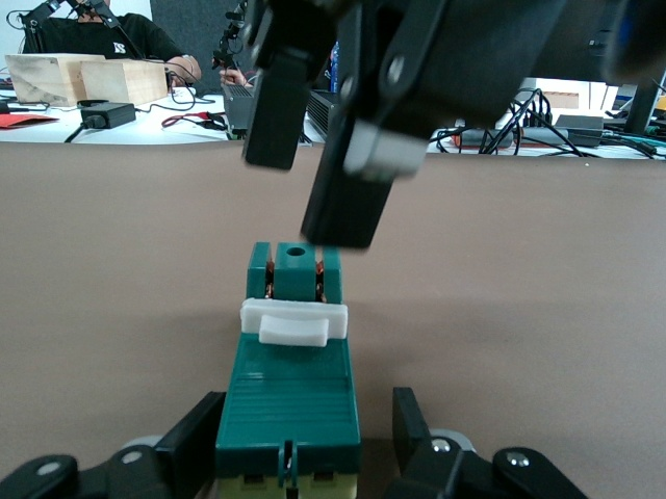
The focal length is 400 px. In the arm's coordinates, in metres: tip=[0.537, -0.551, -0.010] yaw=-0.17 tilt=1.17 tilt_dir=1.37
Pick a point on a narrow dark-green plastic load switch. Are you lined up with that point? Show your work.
Narrow dark-green plastic load switch: at (288, 391)
Spot straight below the gripper: (310, 406)
Error right in the image: about -0.006 m
Error up in the image: about -0.021 m (measured in the arm's xy plane; from this camera angle, the point appears above the landing spot)
Image right, in the arm's axes = (cos(yaw), sin(yaw)) = (cos(-0.17), sin(-0.17)) = (0.986, -0.169)
Image up, in the arm's axes = (-sin(yaw), cos(yaw)) = (0.169, 0.986)
Move = error right * image right + error up * image up = -0.006 * (0.986, -0.169) + (-0.021) * (0.169, 0.986) = (-0.009, -0.020) m
Target = tip + move = (0.537, -0.551) + (-0.009, -0.020) = (0.528, -0.571) m
Distance to move = sqrt((-0.009)^2 + (-0.020)^2) = 0.022 m
Lined up (within 0.02 m)? 0.022 >= 0.02, so no
